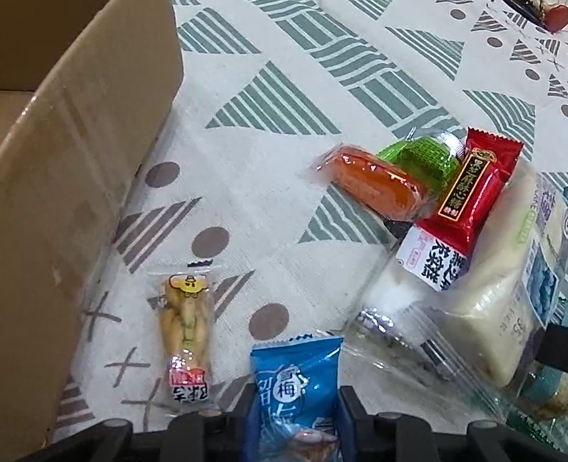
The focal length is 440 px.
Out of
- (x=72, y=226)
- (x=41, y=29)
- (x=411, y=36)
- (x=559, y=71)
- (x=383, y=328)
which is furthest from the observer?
(x=559, y=71)

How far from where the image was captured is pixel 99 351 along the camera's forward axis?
17.0 centimetres

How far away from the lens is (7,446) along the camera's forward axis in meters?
0.10

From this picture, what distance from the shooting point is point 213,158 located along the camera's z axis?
226mm

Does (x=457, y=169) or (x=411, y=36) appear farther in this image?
(x=411, y=36)

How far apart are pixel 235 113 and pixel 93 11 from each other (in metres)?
0.10

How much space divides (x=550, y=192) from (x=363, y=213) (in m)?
0.10

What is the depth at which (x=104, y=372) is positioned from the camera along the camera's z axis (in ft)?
0.54

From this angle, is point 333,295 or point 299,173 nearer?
point 333,295

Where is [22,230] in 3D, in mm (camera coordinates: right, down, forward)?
(-76, -3, 110)

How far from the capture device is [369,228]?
0.22m

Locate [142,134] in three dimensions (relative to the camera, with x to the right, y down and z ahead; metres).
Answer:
(-0.064, -0.045, 0.187)

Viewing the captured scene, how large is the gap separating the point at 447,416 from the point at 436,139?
5.83 inches

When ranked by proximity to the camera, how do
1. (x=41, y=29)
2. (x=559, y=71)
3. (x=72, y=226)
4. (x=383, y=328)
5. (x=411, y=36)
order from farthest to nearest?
(x=559, y=71) > (x=411, y=36) > (x=41, y=29) > (x=383, y=328) > (x=72, y=226)

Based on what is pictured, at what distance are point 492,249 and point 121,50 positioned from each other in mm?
167

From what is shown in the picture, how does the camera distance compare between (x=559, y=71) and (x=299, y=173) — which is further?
(x=559, y=71)

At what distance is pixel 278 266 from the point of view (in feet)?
0.65

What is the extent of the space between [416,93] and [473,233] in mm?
135

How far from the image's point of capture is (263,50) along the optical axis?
0.28 meters

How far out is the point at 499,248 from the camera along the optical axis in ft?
0.53

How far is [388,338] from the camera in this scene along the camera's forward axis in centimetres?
16.4

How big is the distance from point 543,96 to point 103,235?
1.186 ft

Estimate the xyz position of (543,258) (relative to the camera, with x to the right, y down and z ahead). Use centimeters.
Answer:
(11.4, 0.9, 16.6)
